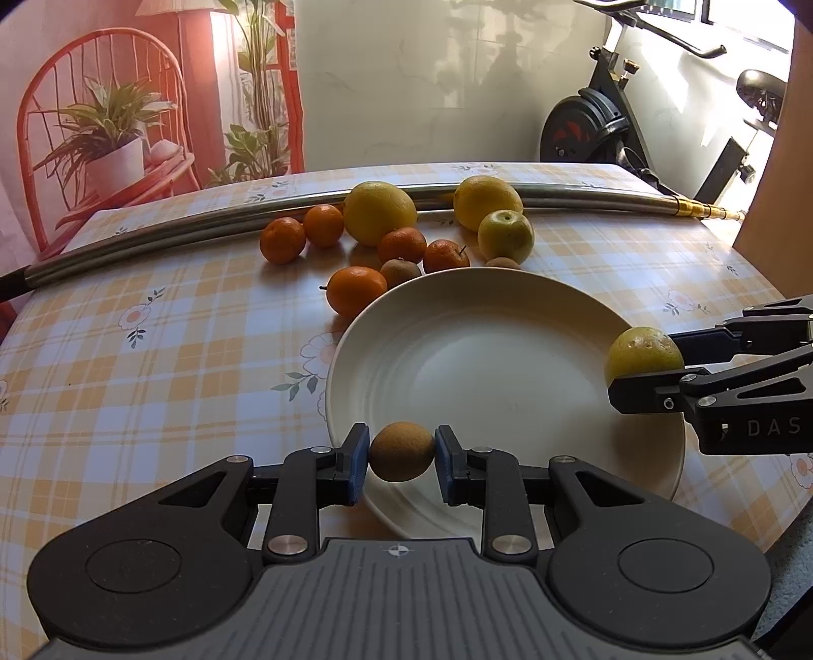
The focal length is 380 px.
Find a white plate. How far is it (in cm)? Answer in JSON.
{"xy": [498, 354], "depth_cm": 23.0}
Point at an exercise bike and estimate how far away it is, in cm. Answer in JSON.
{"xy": [591, 127], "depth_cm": 100.4}
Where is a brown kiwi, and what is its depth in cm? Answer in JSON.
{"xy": [402, 450], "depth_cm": 13.5}
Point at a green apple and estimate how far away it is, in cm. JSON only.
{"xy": [503, 232], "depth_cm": 27.4}
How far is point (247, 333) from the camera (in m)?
0.243
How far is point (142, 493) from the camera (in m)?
0.158
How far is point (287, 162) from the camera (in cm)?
104.9
